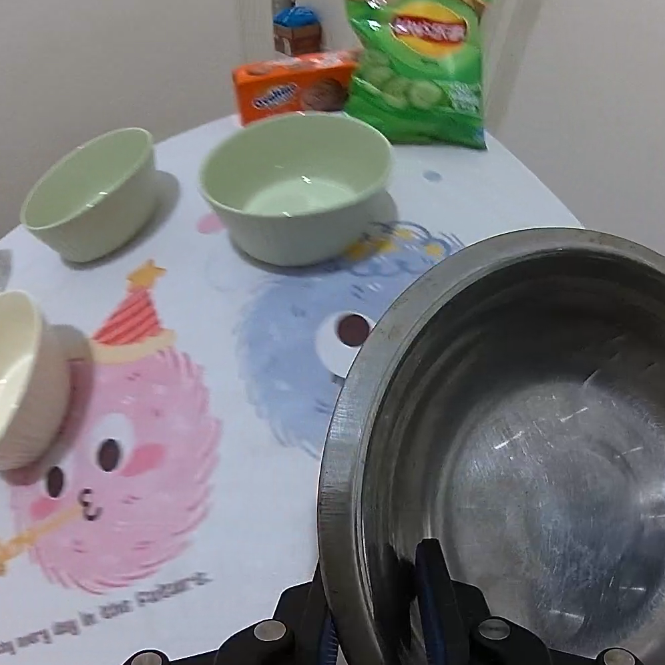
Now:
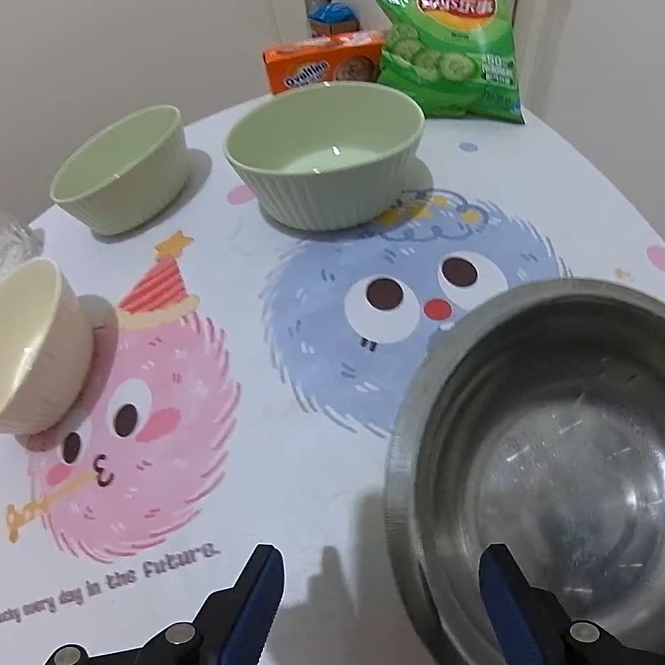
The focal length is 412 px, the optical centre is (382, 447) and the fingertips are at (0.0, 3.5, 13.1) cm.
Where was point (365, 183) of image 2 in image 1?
[338, 223]
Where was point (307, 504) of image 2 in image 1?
[292, 535]
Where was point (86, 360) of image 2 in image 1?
[65, 394]
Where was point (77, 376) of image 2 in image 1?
[57, 410]
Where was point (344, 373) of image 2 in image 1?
[318, 409]
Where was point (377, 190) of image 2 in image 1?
[345, 226]
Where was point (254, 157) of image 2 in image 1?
[226, 190]
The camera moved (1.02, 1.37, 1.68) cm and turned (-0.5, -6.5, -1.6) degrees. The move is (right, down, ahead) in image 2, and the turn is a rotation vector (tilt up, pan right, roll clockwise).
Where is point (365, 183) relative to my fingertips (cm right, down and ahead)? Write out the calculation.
In image 1: (338, 223)
Lens distortion: too large to triangulate
Depth by eye ≈ 17.9 cm
Right of the camera ≈ -0.9 cm
Down from the camera ≈ -13.5 cm
From the fingertips = (right, down, depth) - fingertips = (-0.9, -13.5, 17.9) - (0.0, 3.5, 13.1) = (-0.9, -17.0, 4.8) cm
Between the fingers? no
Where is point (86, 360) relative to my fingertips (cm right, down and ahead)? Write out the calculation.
In image 1: (65, 394)
Lens distortion: too large to triangulate
Depth by eye ≈ 19.3 cm
Right of the camera ≈ -17.5 cm
Down from the camera ≈ -5.2 cm
From the fingertips = (right, down, depth) - fingertips = (-17.5, -5.2, 19.3) - (0.0, 3.5, 13.1) = (-17.5, -8.7, 6.2) cm
Between the fingers? no
